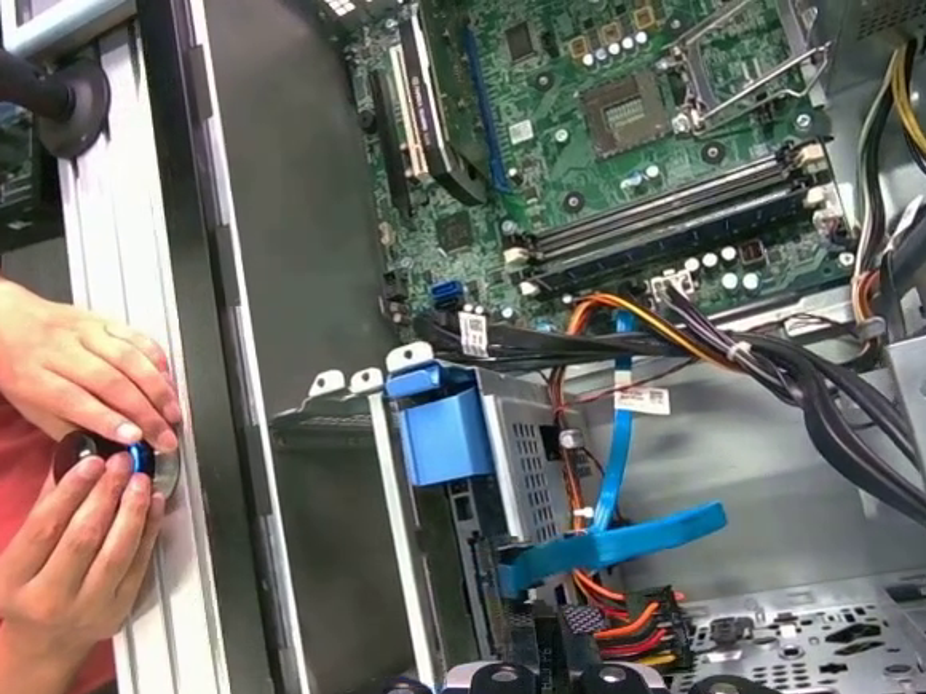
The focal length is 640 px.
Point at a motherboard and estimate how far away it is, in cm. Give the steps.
Location: (565, 150)
Endpoints: (374, 175), (824, 133)
Apparent size = sqrt((824 - 374)**2 + (175 - 133)**2) = 452 px
Actual size ~ 25.4 cm
Distance = focal length * actual size / apparent size = 640 * 25.4 / 452 = 36.0 cm
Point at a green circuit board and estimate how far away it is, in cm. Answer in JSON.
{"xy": [537, 43], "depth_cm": 36.3}
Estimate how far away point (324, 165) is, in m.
0.34
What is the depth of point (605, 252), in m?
0.31
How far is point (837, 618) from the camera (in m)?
0.28
